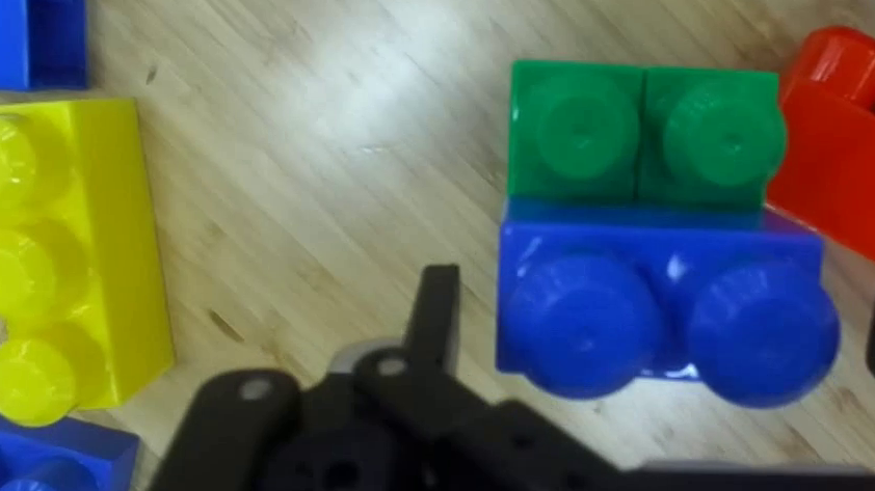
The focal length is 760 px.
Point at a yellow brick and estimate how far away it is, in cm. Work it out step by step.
Location: (42, 163)
Edge pixels: (32, 104), (82, 408)
Size in the image = sqrt((82 - 32)^2 + (408 - 104)^2) = 308 px
Actual size: about 9.2 cm
Depth = focal length * actual size / size in the image = 760 * 9.2 / 308 = 22.7 cm
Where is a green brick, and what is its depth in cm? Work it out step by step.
Location: (716, 132)
Edge pixels: (643, 135), (786, 142)
Size in the image = sqrt((786 - 643)^2 + (142 - 135)^2) = 143 px
Actual size: about 3.2 cm
Depth = focal length * actual size / size in the image = 760 * 3.2 / 143 = 17.0 cm
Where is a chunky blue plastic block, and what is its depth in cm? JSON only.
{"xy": [661, 293], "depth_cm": 14.7}
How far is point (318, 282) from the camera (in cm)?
27.3
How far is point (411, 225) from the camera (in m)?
0.269
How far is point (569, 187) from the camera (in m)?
0.175
